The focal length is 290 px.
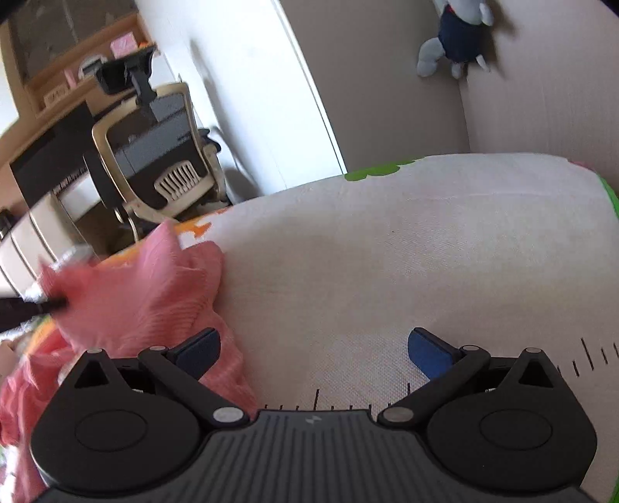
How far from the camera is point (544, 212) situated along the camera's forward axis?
0.162 m

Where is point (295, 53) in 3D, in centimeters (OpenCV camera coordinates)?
(-3.9, -44.0, 48.6)

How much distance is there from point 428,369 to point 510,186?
0.623 ft

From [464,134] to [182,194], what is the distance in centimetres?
106.8

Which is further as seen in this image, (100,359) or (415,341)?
(415,341)

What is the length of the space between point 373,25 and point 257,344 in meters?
0.745

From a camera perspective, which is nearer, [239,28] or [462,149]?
[239,28]

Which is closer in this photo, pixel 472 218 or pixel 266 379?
pixel 266 379

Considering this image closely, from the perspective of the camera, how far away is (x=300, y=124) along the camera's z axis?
65.7 centimetres

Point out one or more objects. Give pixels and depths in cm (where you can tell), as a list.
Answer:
- office chair (162, 154): 98.9 cm
- white mat (387, 271): 18.5 cm
- white door (252, 89): 73.4 cm
- grey plush toy (457, 35)

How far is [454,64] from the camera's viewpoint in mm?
603

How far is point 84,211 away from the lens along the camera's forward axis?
115.8cm

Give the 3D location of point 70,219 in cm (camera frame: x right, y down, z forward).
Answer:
(-128.3, -23.7, 110.1)

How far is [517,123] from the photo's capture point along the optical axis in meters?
0.609

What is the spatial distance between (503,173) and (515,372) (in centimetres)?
22.6

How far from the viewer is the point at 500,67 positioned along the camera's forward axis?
0.531m

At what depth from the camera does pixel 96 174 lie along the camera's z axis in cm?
75.1

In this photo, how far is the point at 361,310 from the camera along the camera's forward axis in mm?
169
